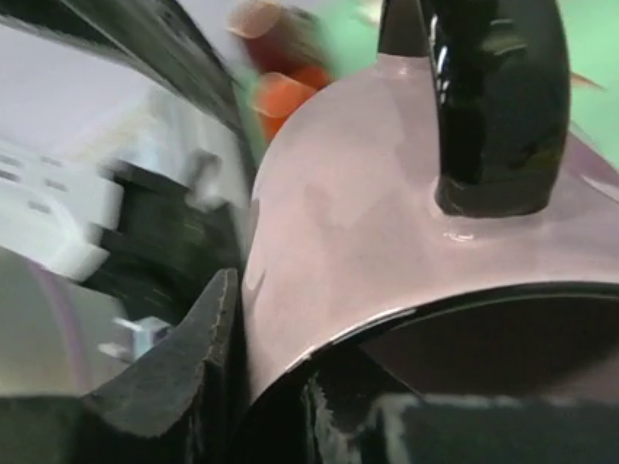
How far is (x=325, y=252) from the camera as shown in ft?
0.323

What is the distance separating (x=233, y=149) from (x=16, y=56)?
277 millimetres

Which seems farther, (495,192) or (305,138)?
(305,138)

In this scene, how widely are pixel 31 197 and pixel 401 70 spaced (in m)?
0.304

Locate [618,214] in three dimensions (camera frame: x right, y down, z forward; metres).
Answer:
(0.045, -0.003, 0.096)

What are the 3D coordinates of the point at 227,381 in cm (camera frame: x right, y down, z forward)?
(-1.1, 2.0, 8.4)

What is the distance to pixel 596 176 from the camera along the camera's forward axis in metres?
0.103

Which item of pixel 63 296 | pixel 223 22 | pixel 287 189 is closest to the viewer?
pixel 287 189

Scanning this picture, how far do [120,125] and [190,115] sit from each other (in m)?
0.112

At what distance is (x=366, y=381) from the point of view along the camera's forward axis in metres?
0.084

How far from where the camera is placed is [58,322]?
0.602m

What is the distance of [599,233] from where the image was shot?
92mm

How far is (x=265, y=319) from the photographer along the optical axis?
10.0 cm

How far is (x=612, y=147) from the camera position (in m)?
0.405

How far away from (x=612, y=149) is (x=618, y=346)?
1.008 feet

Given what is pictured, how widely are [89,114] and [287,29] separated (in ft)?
1.025

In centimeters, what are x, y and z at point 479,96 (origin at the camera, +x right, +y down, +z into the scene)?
(2.1, -1.7, 7.8)

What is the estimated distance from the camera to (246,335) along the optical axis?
107mm

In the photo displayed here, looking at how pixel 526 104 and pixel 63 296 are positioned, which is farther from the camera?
pixel 63 296

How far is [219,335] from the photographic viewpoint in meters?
0.102

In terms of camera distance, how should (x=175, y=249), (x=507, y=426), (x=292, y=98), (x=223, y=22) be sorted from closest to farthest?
(x=507, y=426) < (x=175, y=249) < (x=292, y=98) < (x=223, y=22)

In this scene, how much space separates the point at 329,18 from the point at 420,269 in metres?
0.557

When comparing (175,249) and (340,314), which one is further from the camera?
(175,249)
